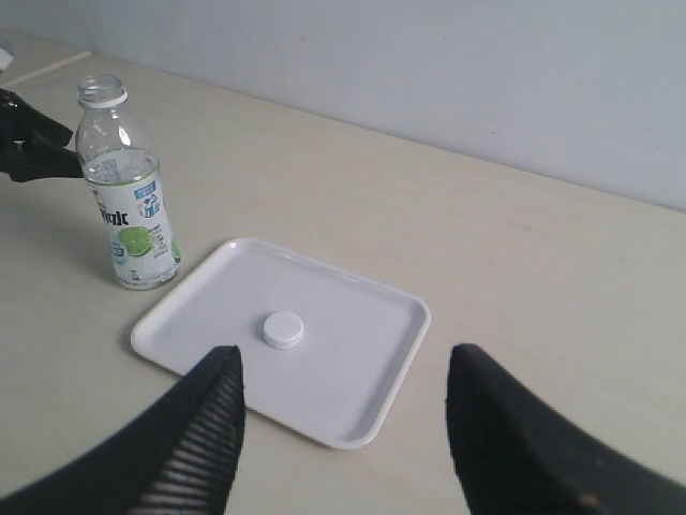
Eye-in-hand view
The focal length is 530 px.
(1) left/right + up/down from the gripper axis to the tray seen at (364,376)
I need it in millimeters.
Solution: right by 24 mm, down by 228 mm
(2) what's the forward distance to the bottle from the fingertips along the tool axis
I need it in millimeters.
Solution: about 373 mm
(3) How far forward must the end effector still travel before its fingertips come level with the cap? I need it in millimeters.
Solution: about 362 mm
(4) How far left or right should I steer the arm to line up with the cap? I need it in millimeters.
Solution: left by 55 mm
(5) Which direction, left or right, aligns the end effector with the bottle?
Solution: left
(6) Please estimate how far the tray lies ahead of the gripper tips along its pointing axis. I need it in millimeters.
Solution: about 327 mm
